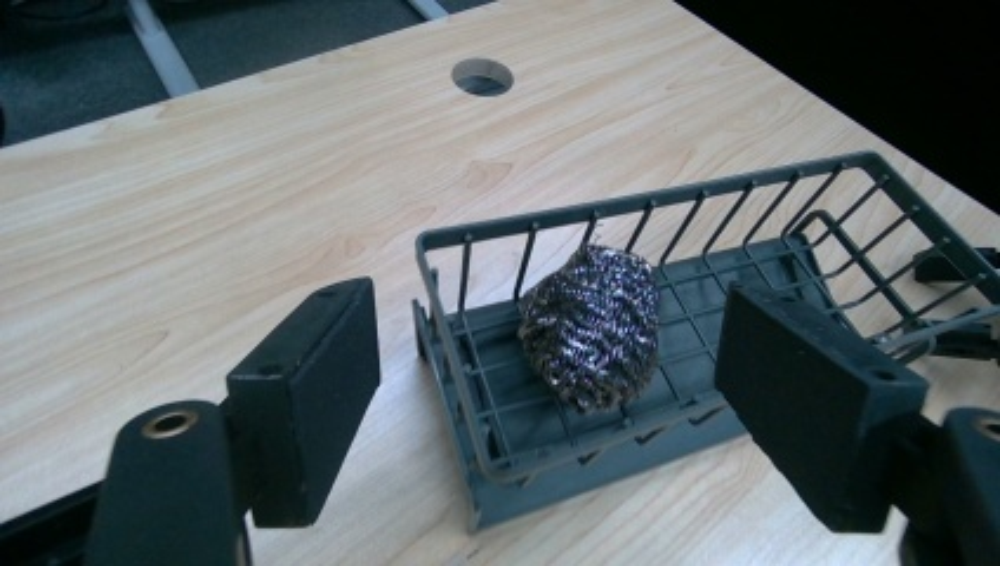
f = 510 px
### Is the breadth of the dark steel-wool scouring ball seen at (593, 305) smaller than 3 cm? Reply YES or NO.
NO.

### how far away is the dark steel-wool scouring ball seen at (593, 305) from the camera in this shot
18.4 cm.

